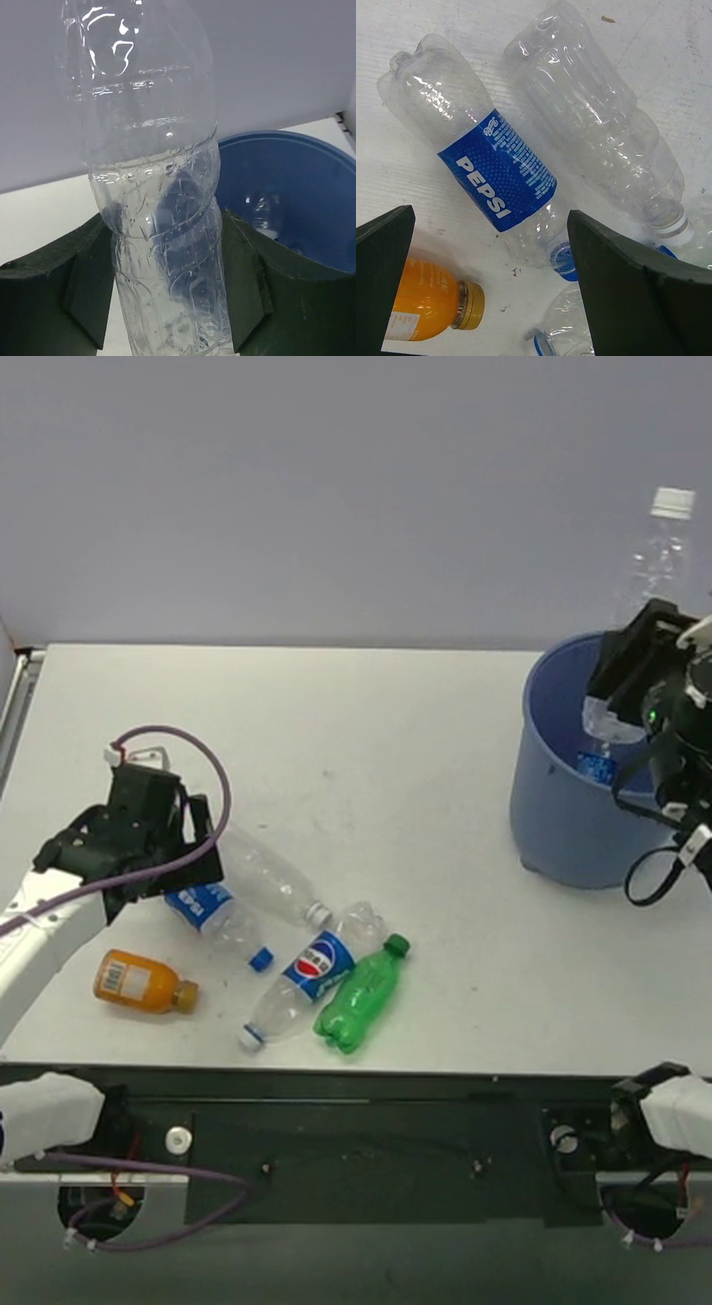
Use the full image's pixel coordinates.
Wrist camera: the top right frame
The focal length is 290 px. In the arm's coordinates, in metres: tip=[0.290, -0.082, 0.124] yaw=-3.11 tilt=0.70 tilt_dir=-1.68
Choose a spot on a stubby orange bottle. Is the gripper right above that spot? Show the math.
Stubby orange bottle: at (427, 304)
Spot straight below the gripper: (483, 189)
Error right in the picture ≈ -0.044 m
Error up in the picture ≈ -0.090 m
Picture right, in the arm's axes = (cos(yaw), sin(yaw)) = (cos(-3.11), sin(-3.11)) = (-1.000, -0.032)
Picture up, in the arm's axes = (-sin(yaw), cos(yaw)) = (0.032, -1.000)
Move = error right × picture right + error up × picture up = -0.044 × (-1.000, -0.032) + (-0.090) × (0.032, -1.000) = (0.041, 0.091) m
New position = tip + move = (0.290, -0.082) + (0.041, 0.091) = (0.331, 0.009) m
Distance to move = √(0.041² + 0.091²) = 0.100 m
Lined up (within 0.02 m)? 0.100 ≥ 0.02, so no
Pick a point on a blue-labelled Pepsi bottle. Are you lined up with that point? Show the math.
Blue-labelled Pepsi bottle: at (492, 178)
Spot straight below the gripper: (483, 189)
Error right in the picture ≈ 0.006 m
Error up in the picture ≈ 0.008 m
Picture right, in the arm's axes = (cos(yaw), sin(yaw)) = (cos(-3.11), sin(-3.11)) = (-1.000, -0.032)
Picture up, in the arm's axes = (-sin(yaw), cos(yaw)) = (0.032, -1.000)
Move = error right × picture right + error up × picture up = 0.006 × (-1.000, -0.032) + 0.008 × (0.032, -1.000) = (-0.006, -0.008) m
New position = tip + move = (0.290, -0.082) + (-0.006, -0.008) = (0.284, -0.090) m
Distance to move = √((-0.006)² + (-0.008)²) = 0.010 m
Lined up (within 0.02 m)? 0.010 < 0.02, so yes
